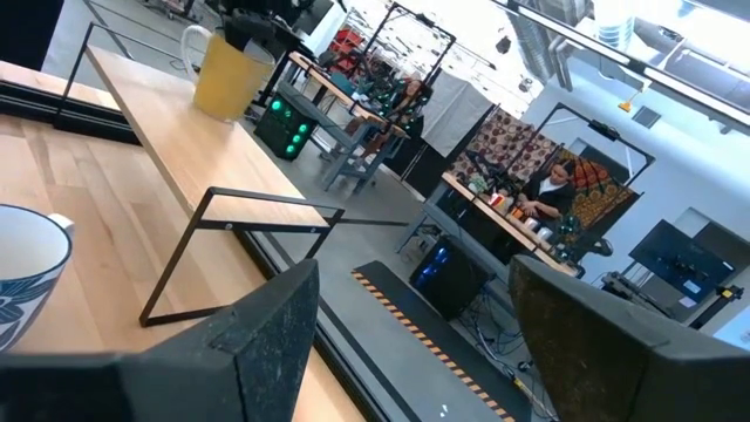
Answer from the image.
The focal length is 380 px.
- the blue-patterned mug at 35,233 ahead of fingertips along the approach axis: 6.8 inches
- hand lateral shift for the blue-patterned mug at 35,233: 10.8 inches to the left
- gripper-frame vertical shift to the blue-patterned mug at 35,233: 2.6 inches down
